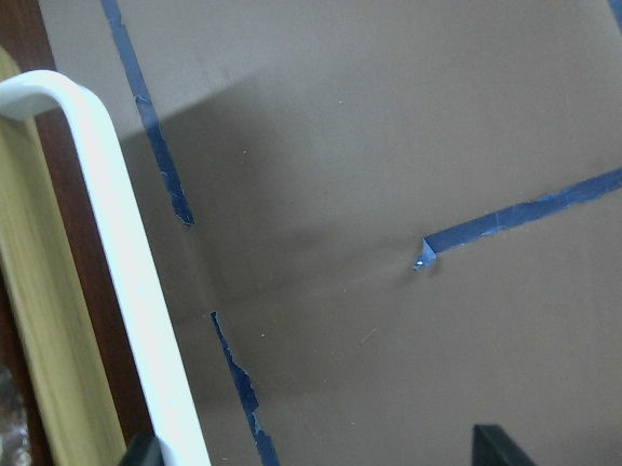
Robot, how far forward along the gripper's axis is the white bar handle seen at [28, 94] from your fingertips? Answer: 9 mm
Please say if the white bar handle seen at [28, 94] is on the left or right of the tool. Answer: left
